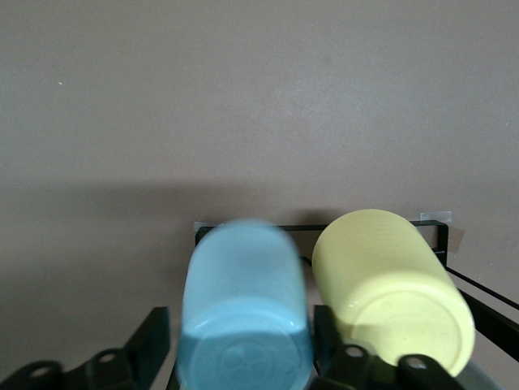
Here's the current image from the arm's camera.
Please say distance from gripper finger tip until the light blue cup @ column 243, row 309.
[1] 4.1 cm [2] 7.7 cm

1

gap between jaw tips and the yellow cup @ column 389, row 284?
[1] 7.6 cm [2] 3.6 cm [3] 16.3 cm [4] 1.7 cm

1

